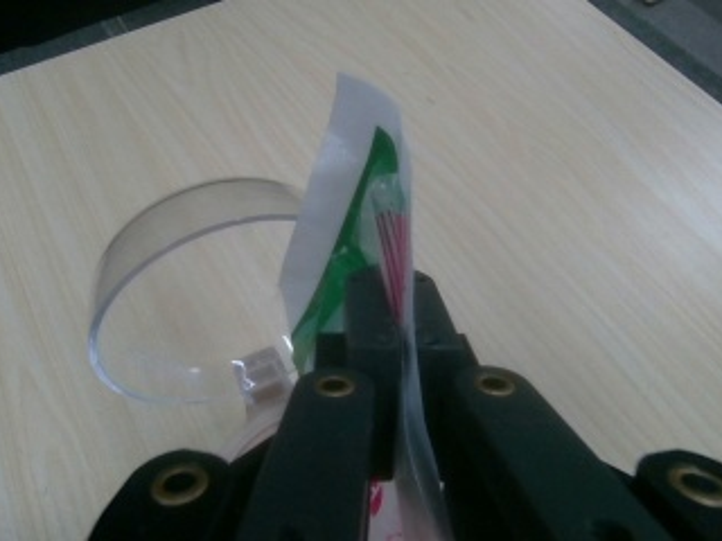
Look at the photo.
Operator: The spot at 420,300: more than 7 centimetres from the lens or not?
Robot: yes
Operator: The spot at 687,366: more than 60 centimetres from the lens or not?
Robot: no
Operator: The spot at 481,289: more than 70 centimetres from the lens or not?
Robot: no
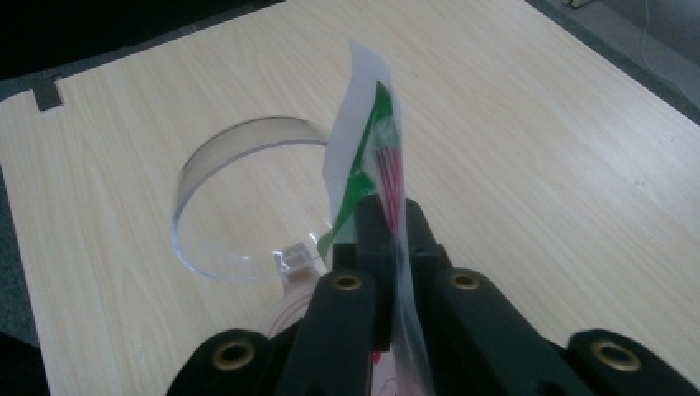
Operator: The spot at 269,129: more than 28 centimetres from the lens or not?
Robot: no
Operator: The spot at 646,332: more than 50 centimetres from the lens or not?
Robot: no
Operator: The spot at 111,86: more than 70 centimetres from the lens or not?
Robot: no
